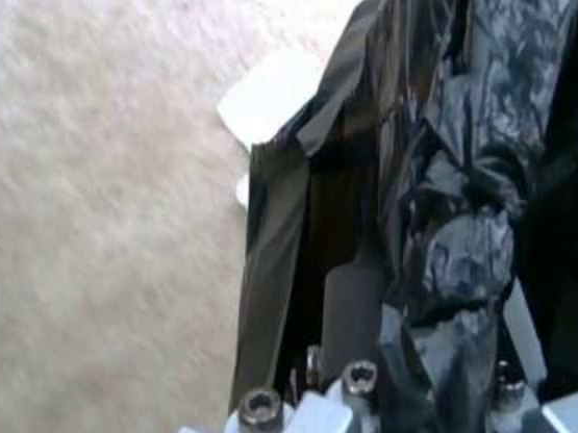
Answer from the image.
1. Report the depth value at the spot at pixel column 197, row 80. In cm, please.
52.9 cm
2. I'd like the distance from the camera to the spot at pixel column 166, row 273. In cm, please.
42.4 cm
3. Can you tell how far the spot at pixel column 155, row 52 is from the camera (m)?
0.532 m
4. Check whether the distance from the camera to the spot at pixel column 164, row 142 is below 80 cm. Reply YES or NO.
YES
